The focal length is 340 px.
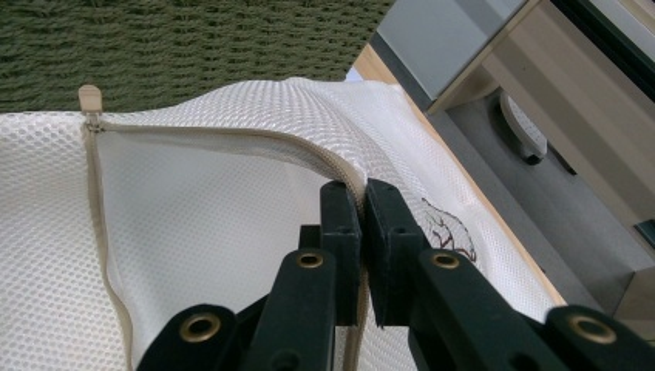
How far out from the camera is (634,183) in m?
1.081

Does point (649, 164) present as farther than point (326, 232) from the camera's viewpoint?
Yes

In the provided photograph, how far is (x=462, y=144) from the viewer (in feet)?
5.043

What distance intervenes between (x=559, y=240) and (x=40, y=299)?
1760 millimetres

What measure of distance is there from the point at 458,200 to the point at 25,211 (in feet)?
1.268

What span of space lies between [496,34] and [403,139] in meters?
1.109

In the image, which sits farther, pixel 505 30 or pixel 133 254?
pixel 505 30

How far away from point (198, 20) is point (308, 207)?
169mm

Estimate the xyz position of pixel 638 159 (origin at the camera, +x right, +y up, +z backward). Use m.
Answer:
(0.987, 0.080, -1.055)

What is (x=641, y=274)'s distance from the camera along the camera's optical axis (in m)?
1.533

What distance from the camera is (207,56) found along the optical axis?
27.1cm

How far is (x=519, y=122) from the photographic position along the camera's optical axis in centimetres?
164.3

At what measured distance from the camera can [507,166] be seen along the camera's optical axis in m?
1.598

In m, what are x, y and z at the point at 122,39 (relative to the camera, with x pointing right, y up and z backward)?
(-0.134, 0.096, -0.219)

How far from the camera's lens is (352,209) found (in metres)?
0.091

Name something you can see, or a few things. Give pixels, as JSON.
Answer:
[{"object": "white mesh bag", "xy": [201, 224]}]

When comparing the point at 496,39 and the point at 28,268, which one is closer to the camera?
the point at 28,268

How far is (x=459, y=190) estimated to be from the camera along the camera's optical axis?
40.1 centimetres
